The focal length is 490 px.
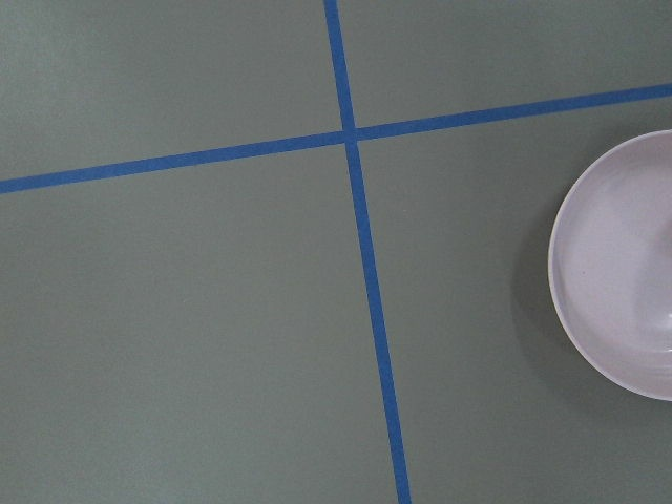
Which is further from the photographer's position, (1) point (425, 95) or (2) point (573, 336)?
(1) point (425, 95)

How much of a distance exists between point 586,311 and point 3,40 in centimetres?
49.8

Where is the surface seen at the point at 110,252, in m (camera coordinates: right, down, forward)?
(-0.174, -0.001, 0.378)

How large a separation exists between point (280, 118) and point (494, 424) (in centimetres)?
29.1

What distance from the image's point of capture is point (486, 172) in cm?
38.0

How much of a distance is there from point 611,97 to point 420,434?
0.995ft

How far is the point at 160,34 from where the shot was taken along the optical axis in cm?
37.9

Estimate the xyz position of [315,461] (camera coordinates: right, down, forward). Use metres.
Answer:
(-0.016, 0.161, 0.378)

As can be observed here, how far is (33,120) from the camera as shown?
0.377 metres

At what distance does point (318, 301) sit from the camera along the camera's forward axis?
37.9 centimetres

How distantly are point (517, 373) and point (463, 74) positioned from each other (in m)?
0.237

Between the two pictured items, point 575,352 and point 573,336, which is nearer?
point 573,336

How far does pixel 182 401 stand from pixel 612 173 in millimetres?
372

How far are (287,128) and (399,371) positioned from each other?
20.8cm

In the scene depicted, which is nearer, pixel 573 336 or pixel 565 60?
pixel 573 336

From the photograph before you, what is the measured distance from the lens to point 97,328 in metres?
0.378

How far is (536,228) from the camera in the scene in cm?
38.0

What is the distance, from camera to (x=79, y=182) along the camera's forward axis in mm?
378

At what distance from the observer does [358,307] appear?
37.9cm

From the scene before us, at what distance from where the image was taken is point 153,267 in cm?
37.8

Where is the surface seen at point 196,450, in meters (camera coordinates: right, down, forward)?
(-0.108, 0.153, 0.378)
